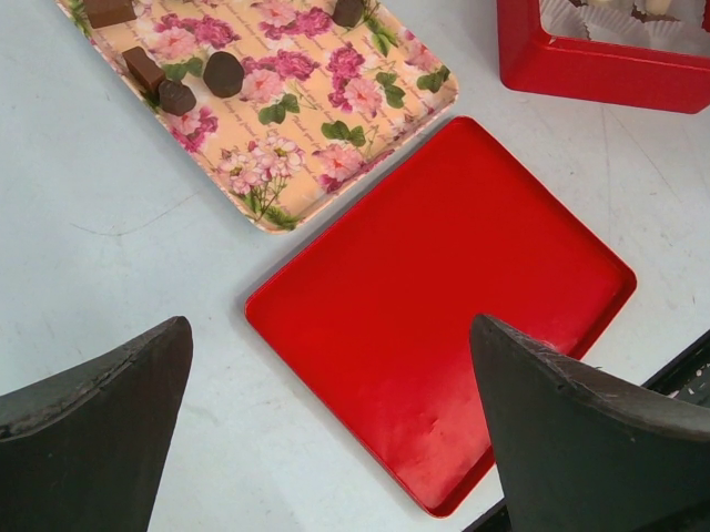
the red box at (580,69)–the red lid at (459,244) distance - 7.0in.
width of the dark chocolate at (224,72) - 1.2in.
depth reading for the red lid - 14.8in.
